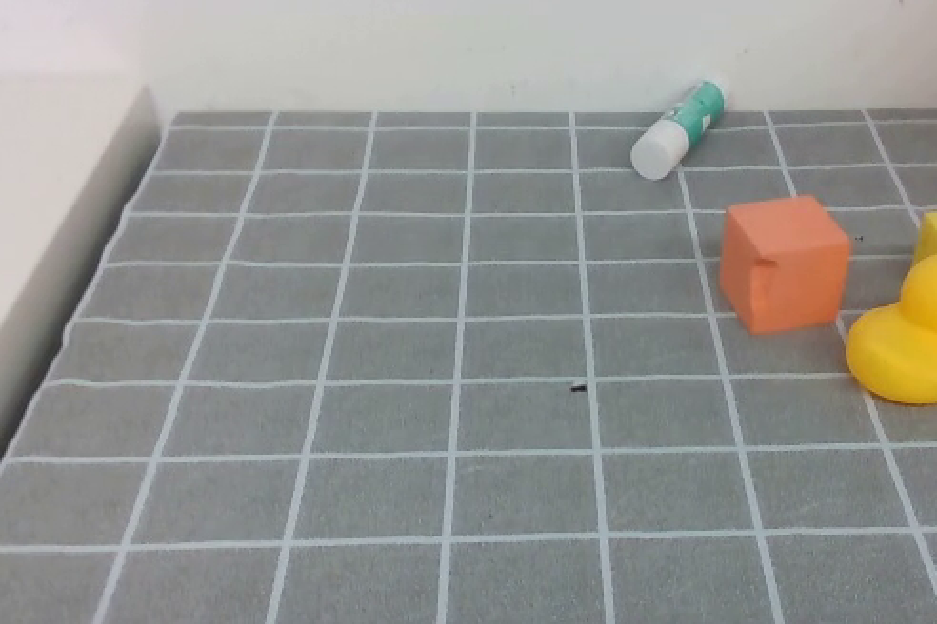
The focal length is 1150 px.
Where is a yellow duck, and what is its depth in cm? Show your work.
Location: (915, 351)
Opposite edges: (912, 404), (920, 261)
Size in the image = sqrt((920 - 912)^2 + (404 - 261)^2) = 143 px
True size: about 5.1 cm
Distance from the camera = focal length * true size / size in the image = 1150 * 5.1 / 143 = 41.0 cm
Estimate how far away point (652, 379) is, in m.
0.426
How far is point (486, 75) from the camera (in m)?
0.583
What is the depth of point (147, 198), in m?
0.526
